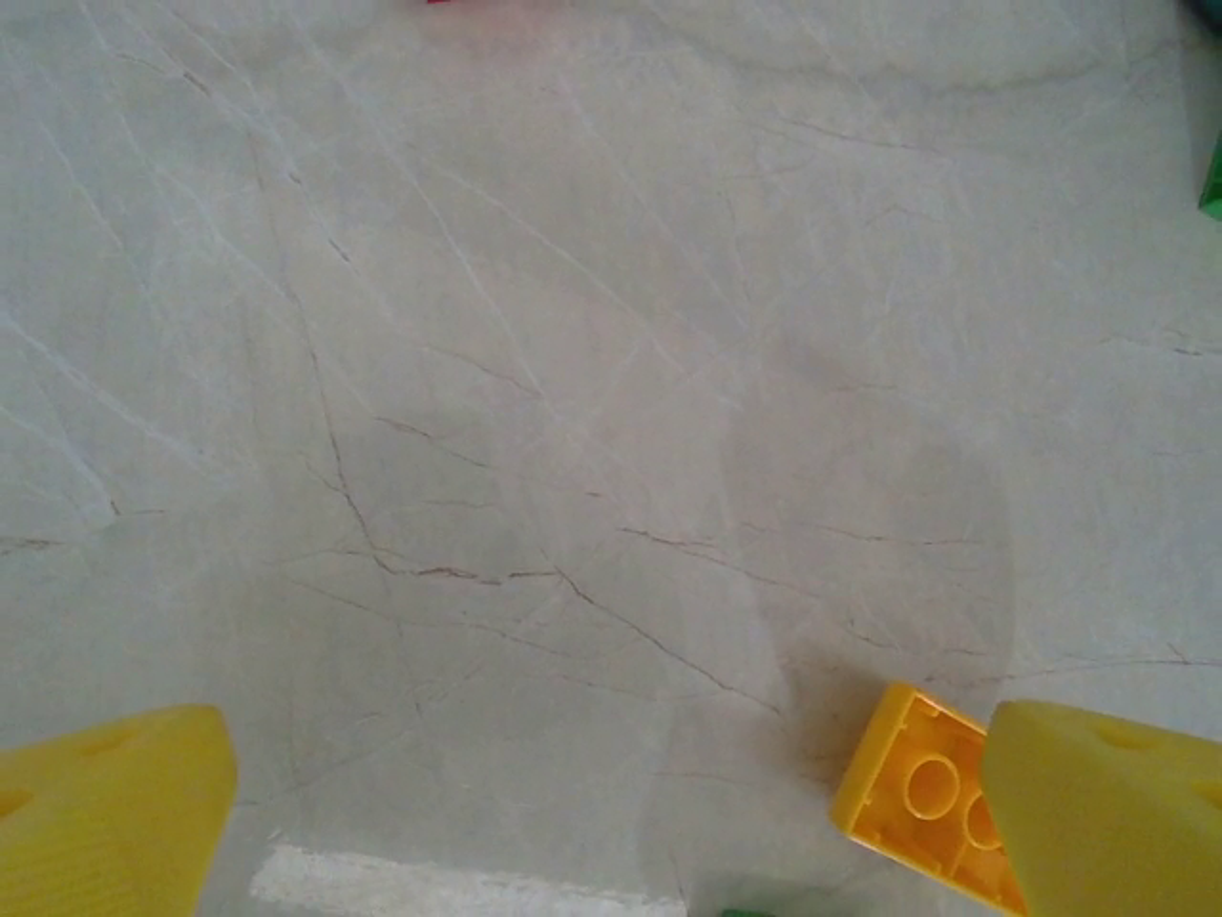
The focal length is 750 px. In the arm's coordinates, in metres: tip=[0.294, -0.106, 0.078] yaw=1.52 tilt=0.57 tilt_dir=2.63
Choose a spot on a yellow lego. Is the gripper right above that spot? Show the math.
Yellow lego: at (923, 780)
Where the gripper would land: (521, 650)
Error right in the image ~ 0.078 m
Error up in the image ~ -0.027 m
Image right, in the arm's axes = (cos(yaw), sin(yaw)) = (cos(1.52), sin(1.52)) = (0.051, 0.999)
Image up, in the arm's axes = (-sin(yaw), cos(yaw)) = (-0.999, 0.051)
Move = error right * image right + error up * image up = 0.078 * (0.051, 0.999) + (-0.027) * (-0.999, 0.051) = (0.031, 0.077) m
Goal = tip + move = (0.294, -0.106) + (0.031, 0.077) = (0.325, -0.029) m
Distance to move = sqrt(0.031**2 + 0.077**2) = 0.083 m
Lined up (within 0.02 m)? 0.083 >= 0.02, so no
